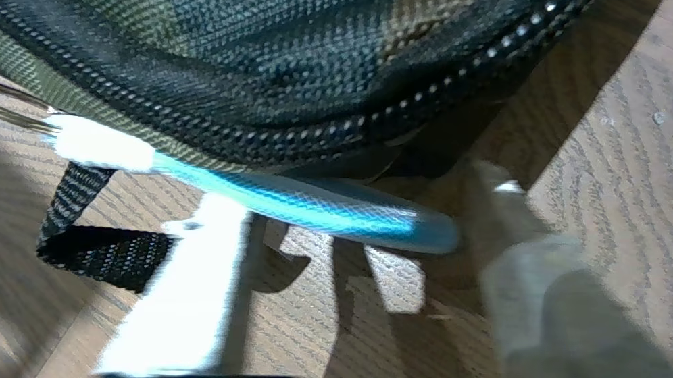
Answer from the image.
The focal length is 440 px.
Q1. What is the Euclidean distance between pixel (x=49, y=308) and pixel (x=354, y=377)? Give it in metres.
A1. roughly 0.176 m

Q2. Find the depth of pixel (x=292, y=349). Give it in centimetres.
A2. It's 20.8 cm away.

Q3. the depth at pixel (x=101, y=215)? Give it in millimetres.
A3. About 236 mm.

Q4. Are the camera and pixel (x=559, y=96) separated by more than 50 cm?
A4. Nope.

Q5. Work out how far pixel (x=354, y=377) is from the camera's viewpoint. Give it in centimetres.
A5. It's 20.1 cm away.

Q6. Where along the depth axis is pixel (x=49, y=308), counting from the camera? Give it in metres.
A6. 0.240 m from the camera.

